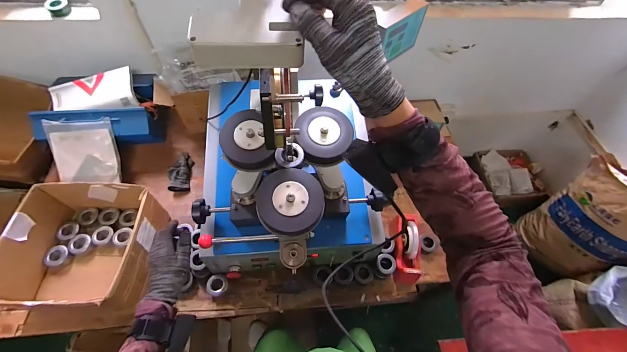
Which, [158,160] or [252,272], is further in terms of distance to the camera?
[158,160]

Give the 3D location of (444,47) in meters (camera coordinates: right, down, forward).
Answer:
(0.499, -0.488, 1.102)

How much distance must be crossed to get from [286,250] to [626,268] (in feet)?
4.780

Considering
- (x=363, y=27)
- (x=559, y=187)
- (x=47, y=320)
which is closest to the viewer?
(x=363, y=27)

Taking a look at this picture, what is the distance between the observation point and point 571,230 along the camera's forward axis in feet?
4.346

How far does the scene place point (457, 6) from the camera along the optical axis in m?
1.040

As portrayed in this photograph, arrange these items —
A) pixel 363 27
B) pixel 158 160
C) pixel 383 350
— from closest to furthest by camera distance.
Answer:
pixel 363 27
pixel 158 160
pixel 383 350

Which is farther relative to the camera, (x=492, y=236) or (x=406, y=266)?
(x=406, y=266)

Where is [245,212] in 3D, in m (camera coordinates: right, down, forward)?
(-0.169, 0.092, 0.724)

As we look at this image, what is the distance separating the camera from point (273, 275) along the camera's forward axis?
90.2 centimetres

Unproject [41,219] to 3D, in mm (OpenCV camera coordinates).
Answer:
(-784, 125, 833)

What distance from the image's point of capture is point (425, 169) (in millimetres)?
310

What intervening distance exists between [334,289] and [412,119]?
0.723 m

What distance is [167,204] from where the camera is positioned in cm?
101.2

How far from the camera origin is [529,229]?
1520 mm

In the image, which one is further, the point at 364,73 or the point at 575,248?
the point at 575,248

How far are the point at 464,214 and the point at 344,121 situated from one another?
15.49 inches

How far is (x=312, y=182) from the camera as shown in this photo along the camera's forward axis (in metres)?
0.588

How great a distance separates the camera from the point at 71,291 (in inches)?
33.39

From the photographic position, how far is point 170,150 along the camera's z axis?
1.142 meters

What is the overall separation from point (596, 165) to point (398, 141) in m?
1.426

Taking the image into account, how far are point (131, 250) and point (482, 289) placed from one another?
2.596ft

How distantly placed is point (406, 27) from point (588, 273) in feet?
4.573
